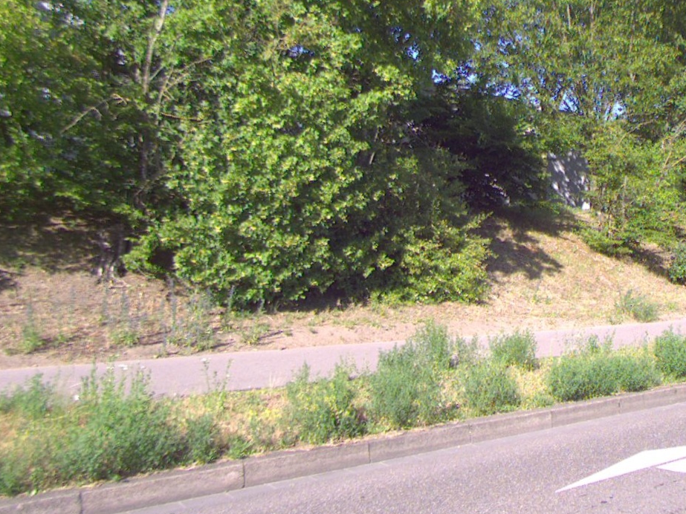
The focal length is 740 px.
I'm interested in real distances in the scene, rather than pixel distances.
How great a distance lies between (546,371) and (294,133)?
196 inches

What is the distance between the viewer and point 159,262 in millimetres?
11765

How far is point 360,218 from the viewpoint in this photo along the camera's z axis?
12.2 m

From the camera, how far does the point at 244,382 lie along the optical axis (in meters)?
7.63

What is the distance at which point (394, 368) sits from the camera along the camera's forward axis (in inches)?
296

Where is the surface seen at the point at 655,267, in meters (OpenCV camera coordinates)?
(7.83, 0.26, 17.49)

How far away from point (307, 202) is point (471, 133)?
24.8 ft

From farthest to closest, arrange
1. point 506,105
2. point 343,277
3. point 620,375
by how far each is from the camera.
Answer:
point 506,105 → point 343,277 → point 620,375

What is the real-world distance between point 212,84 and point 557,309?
702cm

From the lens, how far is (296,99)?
10.2 meters

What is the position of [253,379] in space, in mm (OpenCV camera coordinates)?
(-862, 1188, 7692)

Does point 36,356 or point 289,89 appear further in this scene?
point 289,89

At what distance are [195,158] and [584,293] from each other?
8.44 m

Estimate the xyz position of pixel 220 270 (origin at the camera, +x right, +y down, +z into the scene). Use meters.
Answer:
(-1.61, 0.18, 10.45)

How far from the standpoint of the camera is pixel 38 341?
29.3ft

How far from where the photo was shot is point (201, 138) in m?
10.3

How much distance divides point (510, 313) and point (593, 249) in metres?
5.72

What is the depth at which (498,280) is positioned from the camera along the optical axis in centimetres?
1440

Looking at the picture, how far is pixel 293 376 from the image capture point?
6842 mm

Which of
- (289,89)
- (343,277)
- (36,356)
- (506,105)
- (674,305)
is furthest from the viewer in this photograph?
(506,105)

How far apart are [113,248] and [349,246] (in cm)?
328

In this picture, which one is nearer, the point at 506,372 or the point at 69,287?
the point at 506,372

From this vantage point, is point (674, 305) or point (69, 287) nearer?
point (69, 287)
